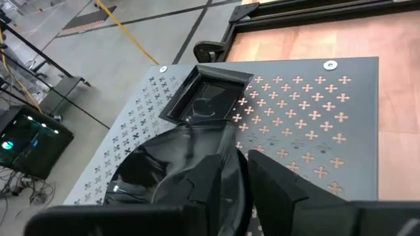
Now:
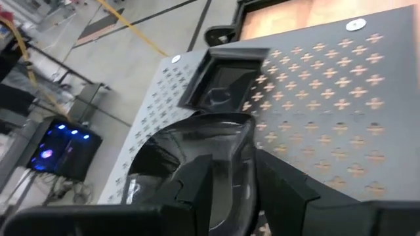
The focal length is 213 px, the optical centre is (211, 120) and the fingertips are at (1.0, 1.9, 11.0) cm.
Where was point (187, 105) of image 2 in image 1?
[168, 117]
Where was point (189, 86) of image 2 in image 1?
[173, 98]
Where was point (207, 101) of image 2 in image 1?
[189, 114]
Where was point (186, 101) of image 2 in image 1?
[168, 112]
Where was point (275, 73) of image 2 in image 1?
[255, 98]
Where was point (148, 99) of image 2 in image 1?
[130, 105]
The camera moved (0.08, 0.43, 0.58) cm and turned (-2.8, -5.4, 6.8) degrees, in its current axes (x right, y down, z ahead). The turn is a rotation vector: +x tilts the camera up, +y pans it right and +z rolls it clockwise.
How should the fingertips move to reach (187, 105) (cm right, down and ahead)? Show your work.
In image 1: (168, 117)
Lens distortion: small
With the camera's turn undone = (168, 117) rotated by (2.8, 5.4, -6.8) degrees = (188, 111)
Shift in y = 111 - 105 = 6 px, too small to triangulate
Depth by eye ≈ 18.4 cm
Right of the camera = (x - centre x) * depth / focal length = (187 - 211) * 18.4 / 213 = -2.1 cm
Down from the camera = (y - centre y) * depth / focal length = (105 - 120) * 18.4 / 213 = -1.3 cm
From the fingertips = (right, down, depth) - fingertips = (-2.1, -1.3, 18.4) - (1.0, 1.9, 11.0) = (-3.1, -3.2, 7.4) cm
Between the fingers? no
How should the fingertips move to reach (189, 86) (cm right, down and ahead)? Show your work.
In image 1: (173, 98)
Lens distortion: small
With the camera's turn undone = (173, 98) rotated by (2.8, 5.4, -6.8) degrees = (190, 91)
Shift in y = 91 - 86 = 5 px, too small to triangulate
Depth by eye ≈ 19.1 cm
Right of the camera = (x - centre x) * depth / focal length = (189 - 211) * 19.1 / 213 = -2.0 cm
Down from the camera = (y - centre y) * depth / focal length = (86 - 120) * 19.1 / 213 = -3.0 cm
From the fingertips = (right, down, depth) - fingertips = (-2.0, -3.0, 19.1) - (1.0, 1.9, 11.0) = (-3.0, -4.9, 8.1) cm
Between the fingers? no
